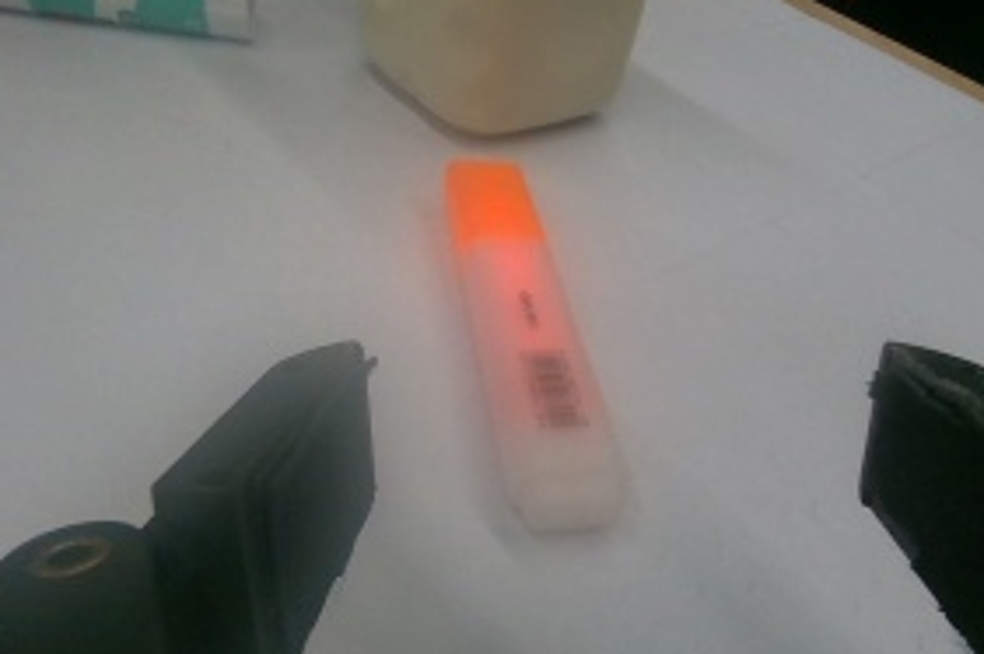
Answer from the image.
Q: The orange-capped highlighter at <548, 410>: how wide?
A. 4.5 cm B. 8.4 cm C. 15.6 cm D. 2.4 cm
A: D
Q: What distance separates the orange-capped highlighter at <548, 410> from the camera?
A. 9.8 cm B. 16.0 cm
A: B
